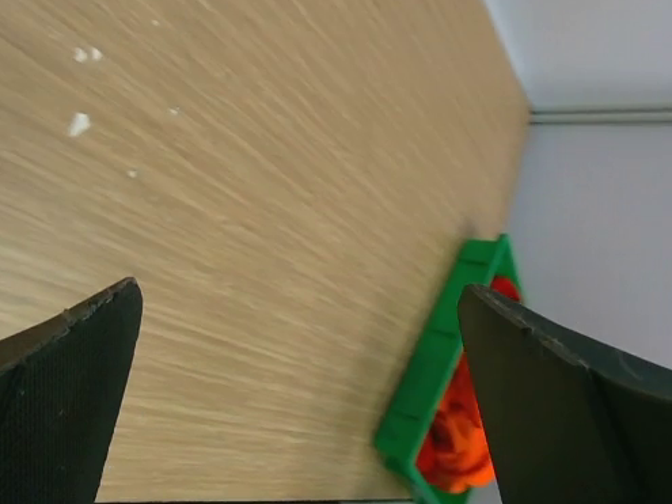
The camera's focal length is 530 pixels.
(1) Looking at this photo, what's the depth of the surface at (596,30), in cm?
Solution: 80.9 cm from the camera.
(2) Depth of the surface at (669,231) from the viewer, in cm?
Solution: The surface at (669,231) sits about 87.8 cm away.
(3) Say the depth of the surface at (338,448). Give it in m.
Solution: Maybe 0.606 m.
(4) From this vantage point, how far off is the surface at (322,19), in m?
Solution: Somewhere near 0.484 m.
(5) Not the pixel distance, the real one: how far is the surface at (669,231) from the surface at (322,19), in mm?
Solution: My estimate is 705 mm.
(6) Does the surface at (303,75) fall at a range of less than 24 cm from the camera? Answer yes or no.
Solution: No
